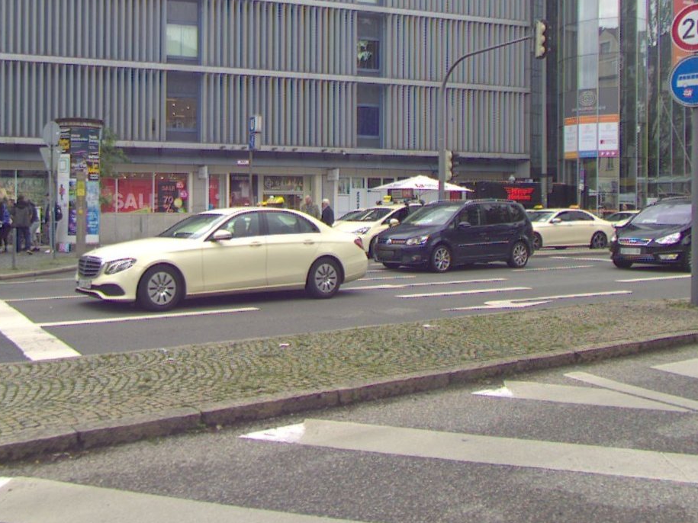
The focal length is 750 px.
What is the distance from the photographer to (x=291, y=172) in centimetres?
4682

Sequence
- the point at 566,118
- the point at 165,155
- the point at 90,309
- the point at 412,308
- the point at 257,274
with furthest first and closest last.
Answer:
the point at 566,118
the point at 165,155
the point at 257,274
the point at 412,308
the point at 90,309

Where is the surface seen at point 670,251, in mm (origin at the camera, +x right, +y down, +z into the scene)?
(7256, -280, 19224)

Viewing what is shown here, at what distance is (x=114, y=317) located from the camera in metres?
9.21

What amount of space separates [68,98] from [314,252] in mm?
27894

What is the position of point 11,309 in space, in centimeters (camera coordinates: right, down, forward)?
(-464, 67, 984)

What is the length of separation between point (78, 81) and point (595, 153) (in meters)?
29.0

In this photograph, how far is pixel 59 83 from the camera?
35.5 meters

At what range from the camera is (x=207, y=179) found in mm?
42336

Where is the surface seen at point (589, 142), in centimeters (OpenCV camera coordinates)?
(1328, -657, 4551)

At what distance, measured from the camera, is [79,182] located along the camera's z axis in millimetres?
19377

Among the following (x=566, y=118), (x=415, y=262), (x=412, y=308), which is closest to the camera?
(x=412, y=308)

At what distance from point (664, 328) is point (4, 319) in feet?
24.3

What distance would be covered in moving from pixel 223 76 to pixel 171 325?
33023 millimetres

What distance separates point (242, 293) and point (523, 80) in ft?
134

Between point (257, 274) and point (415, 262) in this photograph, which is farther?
point (415, 262)

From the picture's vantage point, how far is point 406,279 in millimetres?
14930

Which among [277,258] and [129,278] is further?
[277,258]

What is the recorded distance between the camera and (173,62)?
124 feet

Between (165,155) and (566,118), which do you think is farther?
(566,118)

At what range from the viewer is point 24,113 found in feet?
115

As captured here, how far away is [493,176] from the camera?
170 ft

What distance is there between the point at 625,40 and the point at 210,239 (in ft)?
20.4
